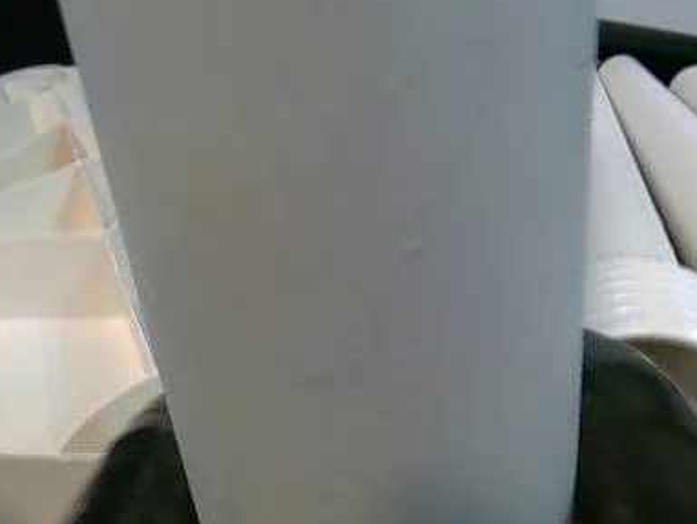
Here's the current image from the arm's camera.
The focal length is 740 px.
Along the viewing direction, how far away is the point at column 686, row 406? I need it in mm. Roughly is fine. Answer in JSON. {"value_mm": 67}
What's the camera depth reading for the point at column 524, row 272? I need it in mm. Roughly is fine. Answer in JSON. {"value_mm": 55}
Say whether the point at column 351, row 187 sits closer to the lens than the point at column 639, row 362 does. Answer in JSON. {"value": true}
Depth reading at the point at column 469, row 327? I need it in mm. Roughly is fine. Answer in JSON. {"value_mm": 53}
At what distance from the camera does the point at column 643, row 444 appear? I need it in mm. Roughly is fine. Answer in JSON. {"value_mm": 62}
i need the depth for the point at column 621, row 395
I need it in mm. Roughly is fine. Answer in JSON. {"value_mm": 67}
